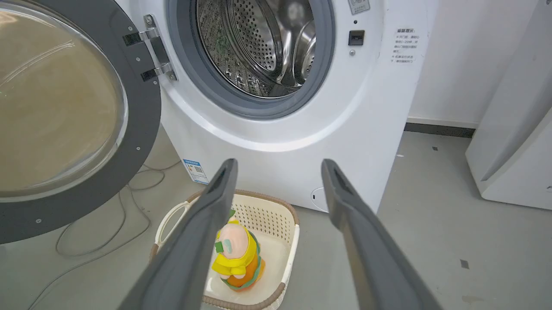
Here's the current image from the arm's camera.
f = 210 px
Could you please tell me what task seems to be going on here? Moving a toy between basket and washer
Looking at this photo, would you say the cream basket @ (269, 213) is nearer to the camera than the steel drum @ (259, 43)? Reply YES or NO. YES
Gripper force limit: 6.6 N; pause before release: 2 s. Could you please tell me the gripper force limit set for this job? 6.6 N
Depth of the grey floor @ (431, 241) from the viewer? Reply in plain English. It's 53.5 cm away.
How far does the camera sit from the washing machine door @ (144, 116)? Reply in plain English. Looks like 46.5 cm.
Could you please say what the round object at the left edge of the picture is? It is the open door of a front-loading appliance.
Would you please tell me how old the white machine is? Can't tell from the photo
